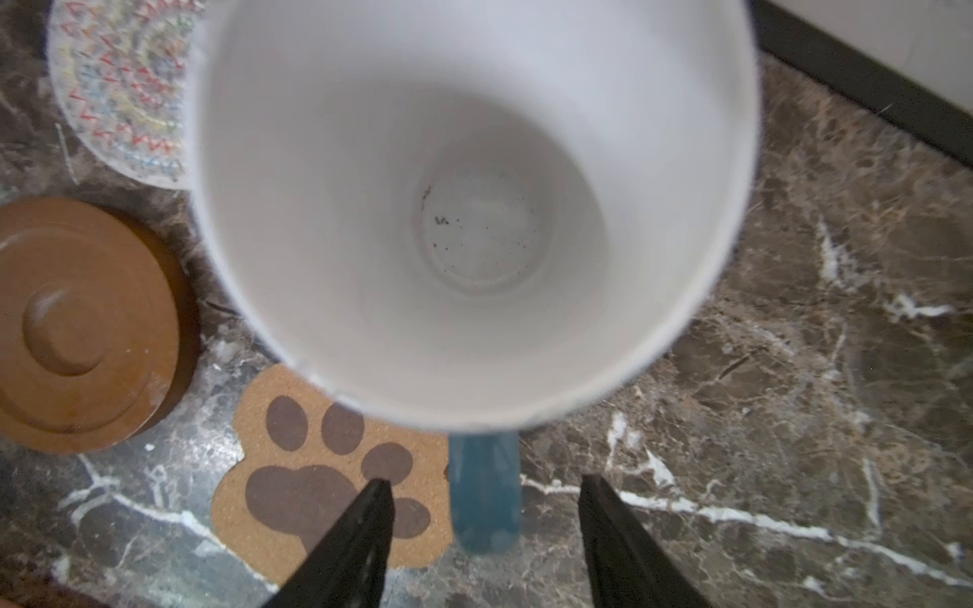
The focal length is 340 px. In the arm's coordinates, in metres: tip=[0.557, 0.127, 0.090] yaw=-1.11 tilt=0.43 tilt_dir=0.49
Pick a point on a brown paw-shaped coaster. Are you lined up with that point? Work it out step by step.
Brown paw-shaped coaster: at (315, 450)
Going straight down, the gripper lands at: (484, 406)
Gap right in the image ~ -0.080 m
Gap up in the image ~ -0.018 m
Image right, in the arm's axes = (cos(yaw), sin(yaw)) = (cos(-1.11), sin(-1.11)) = (0.445, -0.896)
Image up, in the arm's axes = (-sin(yaw), cos(yaw)) = (0.896, 0.445)
Move = gap right * image right + gap up * image up = -0.080 * (0.445, -0.896) + (-0.018) * (0.896, 0.445) = (-0.052, 0.064) m
Goal = tip + move = (0.557, 0.127) + (-0.052, 0.064) = (0.505, 0.191) m
Length of the move = sqrt((-0.052)**2 + 0.064**2) = 0.082 m
Lined up (within 0.02 m)? 0.082 >= 0.02, so no
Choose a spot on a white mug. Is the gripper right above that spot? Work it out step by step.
White mug: at (481, 277)
Going straight down, the gripper lands at: (484, 406)
Gap right in the image ~ -0.001 m
Gap up in the image ~ 0.059 m
Image right, in the arm's axes = (cos(yaw), sin(yaw)) = (cos(-1.11), sin(-1.11)) = (0.445, -0.896)
Image up, in the arm's axes = (-sin(yaw), cos(yaw)) = (0.896, 0.445)
Move = gap right * image right + gap up * image up = -0.001 * (0.445, -0.896) + 0.059 * (0.896, 0.445) = (0.052, 0.027) m
Goal = tip + move = (0.557, 0.127) + (0.052, 0.027) = (0.609, 0.154) m
Length of the move = sqrt(0.052**2 + 0.027**2) = 0.059 m
Lined up (within 0.02 m)? 0.059 >= 0.02, so no
